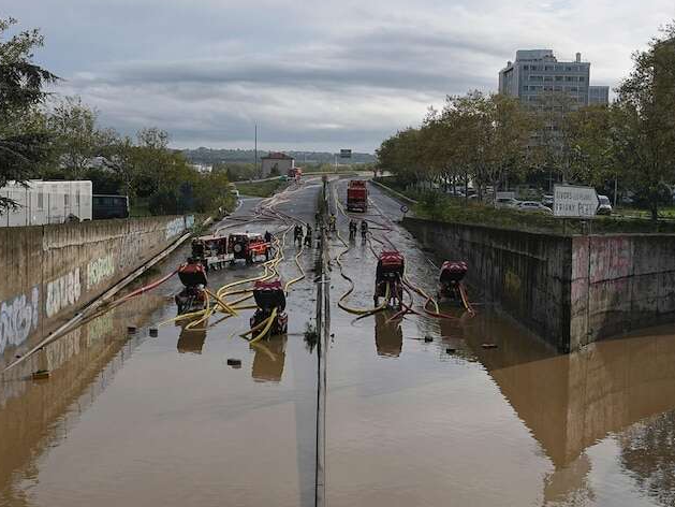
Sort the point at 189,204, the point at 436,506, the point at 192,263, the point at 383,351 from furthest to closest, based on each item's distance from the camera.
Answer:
1. the point at 189,204
2. the point at 192,263
3. the point at 383,351
4. the point at 436,506

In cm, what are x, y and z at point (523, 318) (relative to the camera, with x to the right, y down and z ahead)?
(666, 225, 3140)

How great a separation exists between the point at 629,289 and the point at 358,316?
373 inches

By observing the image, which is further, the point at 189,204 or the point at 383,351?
the point at 189,204

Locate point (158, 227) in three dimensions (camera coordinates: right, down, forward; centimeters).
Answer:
(-1089, -167, 5144)

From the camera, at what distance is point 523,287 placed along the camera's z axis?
3166 centimetres

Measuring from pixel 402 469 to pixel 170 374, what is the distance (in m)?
9.14

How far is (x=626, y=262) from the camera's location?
28626 millimetres

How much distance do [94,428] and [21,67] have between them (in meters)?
7.69

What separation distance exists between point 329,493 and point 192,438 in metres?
4.03

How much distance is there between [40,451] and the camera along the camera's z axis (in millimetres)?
16460

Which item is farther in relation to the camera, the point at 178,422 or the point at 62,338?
the point at 62,338

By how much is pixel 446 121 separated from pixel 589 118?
463 inches

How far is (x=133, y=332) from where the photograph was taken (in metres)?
28.6

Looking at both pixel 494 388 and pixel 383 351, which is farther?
pixel 383 351

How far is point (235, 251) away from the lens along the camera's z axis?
46687 millimetres

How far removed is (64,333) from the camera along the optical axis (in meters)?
27.5

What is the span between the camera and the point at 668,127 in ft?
149

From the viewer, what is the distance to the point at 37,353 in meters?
24.4

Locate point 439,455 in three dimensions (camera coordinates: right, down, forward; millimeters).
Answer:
(1889, 3738, 16560)

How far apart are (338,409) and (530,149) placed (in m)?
58.8

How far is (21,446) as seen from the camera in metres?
16.7

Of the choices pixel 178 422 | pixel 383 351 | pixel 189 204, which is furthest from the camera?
pixel 189 204
